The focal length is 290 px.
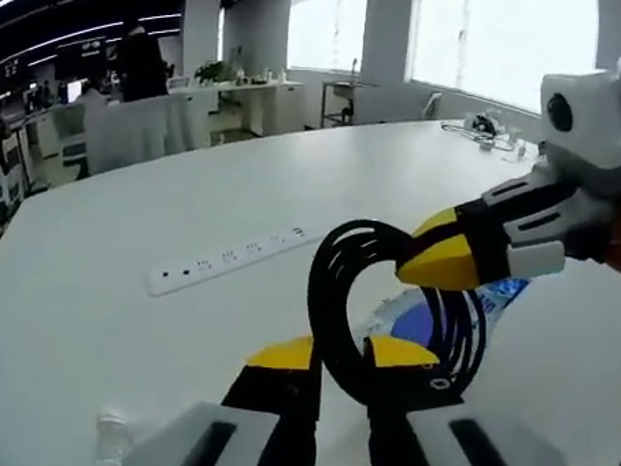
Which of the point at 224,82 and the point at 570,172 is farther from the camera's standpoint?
the point at 224,82

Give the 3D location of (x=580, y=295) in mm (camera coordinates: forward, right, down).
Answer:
(323, 454, 122)

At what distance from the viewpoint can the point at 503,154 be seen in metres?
1.008

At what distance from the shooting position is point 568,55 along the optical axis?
43.54 inches

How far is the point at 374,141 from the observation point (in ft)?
3.227

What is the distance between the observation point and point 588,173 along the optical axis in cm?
9.6

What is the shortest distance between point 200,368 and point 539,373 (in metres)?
0.389

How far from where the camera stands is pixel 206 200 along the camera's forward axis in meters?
0.583

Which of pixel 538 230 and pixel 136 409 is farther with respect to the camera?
pixel 136 409

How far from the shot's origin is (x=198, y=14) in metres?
4.036

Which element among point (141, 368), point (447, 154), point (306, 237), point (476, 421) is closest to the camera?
point (476, 421)

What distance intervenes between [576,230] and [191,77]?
4570 mm

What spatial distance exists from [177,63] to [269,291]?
5980 millimetres

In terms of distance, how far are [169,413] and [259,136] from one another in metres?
3.899

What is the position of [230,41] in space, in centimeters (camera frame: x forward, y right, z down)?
(562.6, -205.1, -447.9)

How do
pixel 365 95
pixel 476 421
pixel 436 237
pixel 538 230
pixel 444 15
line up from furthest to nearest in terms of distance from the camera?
pixel 444 15 → pixel 365 95 → pixel 436 237 → pixel 538 230 → pixel 476 421

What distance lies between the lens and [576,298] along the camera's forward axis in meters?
0.319

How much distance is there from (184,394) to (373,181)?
599mm

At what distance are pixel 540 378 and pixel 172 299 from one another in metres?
0.476

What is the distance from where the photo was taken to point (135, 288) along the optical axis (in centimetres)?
36.1

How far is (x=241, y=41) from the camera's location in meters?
5.162

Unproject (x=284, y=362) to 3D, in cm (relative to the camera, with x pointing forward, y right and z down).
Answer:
(8.8, -0.9, 4.2)

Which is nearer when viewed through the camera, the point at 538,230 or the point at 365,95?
the point at 538,230
